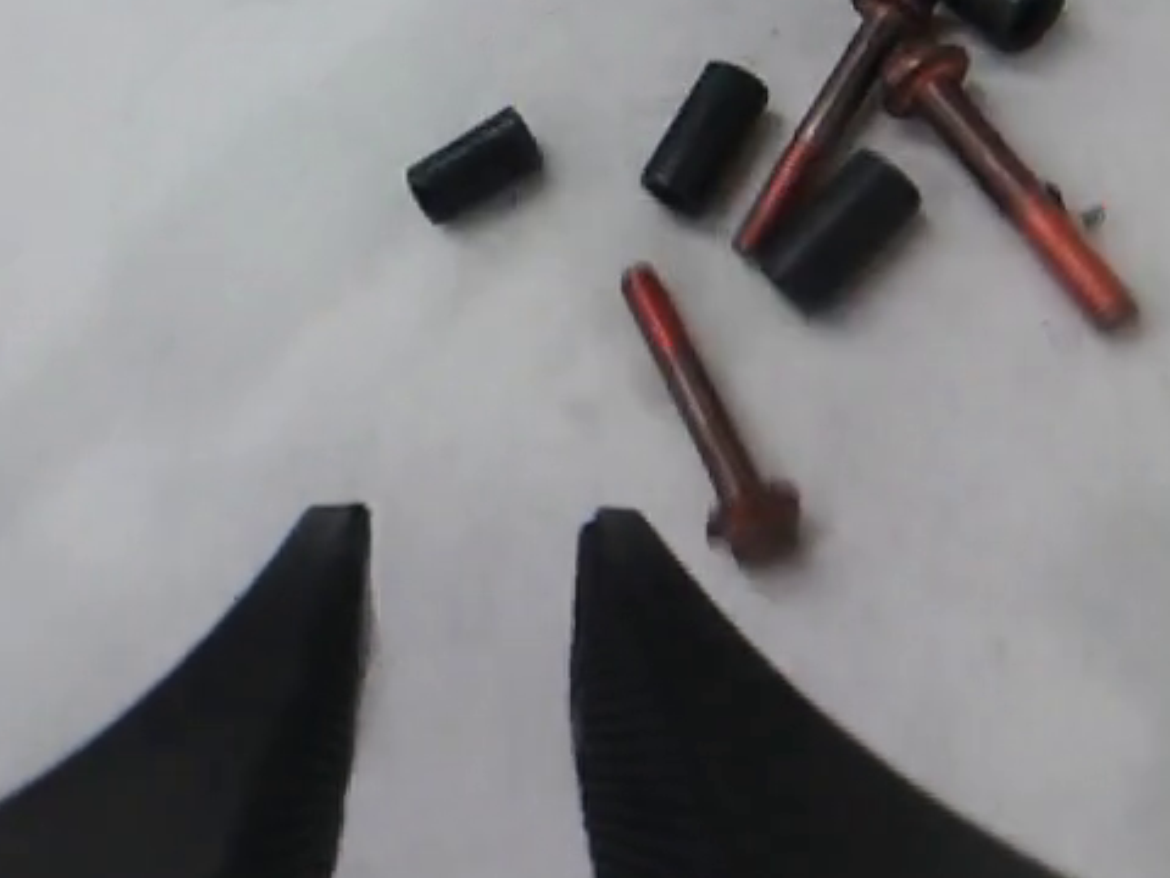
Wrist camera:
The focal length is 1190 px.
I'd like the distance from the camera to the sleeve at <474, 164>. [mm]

Somewhere near 316 mm.

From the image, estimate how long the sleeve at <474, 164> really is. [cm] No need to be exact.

It's 4 cm long.

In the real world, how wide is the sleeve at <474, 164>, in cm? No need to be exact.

Roughly 2 cm.

